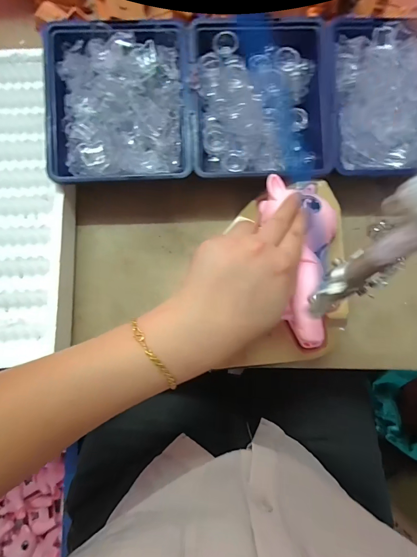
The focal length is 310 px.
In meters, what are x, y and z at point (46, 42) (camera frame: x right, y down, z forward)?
(-0.161, -0.235, 0.309)

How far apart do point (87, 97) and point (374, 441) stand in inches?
20.65

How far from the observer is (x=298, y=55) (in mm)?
328

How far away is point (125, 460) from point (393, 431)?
1.947ft

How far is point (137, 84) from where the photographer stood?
0.327 metres

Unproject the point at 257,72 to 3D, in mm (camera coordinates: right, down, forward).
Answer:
(50, -212, 323)

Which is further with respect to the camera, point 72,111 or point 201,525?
point 72,111

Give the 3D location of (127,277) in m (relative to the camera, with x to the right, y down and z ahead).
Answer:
(-0.089, -0.001, 0.345)

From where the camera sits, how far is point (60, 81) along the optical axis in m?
0.316

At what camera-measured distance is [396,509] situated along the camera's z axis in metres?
0.656

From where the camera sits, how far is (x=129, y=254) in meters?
0.350

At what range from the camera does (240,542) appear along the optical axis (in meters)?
0.186

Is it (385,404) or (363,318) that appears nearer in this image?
(363,318)

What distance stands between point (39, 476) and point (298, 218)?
986 millimetres

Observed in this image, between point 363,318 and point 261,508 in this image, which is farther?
point 363,318

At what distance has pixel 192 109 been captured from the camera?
316 millimetres

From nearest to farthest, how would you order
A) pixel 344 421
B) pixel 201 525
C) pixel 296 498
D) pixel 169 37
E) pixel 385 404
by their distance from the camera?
pixel 201 525 < pixel 296 498 < pixel 169 37 < pixel 344 421 < pixel 385 404

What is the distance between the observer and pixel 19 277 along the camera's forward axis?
0.325 m

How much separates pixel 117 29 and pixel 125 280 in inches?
9.98

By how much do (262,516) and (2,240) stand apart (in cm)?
34.4

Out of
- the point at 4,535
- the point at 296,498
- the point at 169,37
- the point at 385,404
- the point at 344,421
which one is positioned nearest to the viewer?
the point at 296,498

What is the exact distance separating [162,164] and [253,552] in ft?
1.043

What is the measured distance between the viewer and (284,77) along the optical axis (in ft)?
1.076
